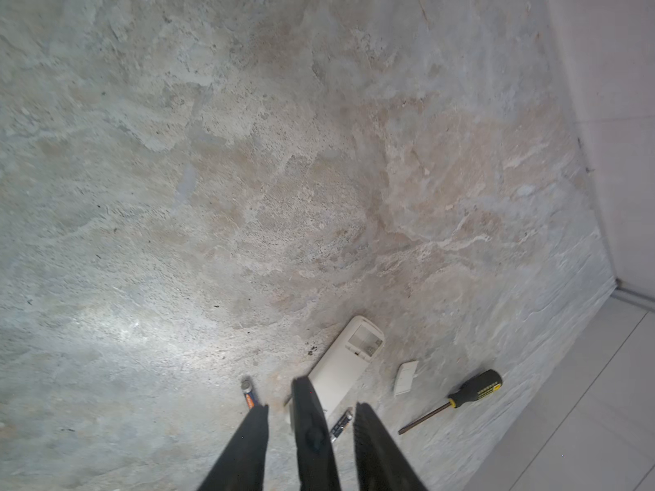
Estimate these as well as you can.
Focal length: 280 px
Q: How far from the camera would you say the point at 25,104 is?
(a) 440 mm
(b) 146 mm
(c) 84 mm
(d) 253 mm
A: b
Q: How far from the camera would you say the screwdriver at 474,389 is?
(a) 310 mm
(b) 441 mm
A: b
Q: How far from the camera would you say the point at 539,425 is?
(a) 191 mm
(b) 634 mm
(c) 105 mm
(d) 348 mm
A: b
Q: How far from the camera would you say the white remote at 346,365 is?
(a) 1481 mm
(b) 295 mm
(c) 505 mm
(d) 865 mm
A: b
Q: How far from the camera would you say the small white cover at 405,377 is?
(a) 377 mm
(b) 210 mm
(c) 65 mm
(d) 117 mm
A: a
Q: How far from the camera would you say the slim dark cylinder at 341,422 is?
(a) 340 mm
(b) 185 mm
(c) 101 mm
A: a
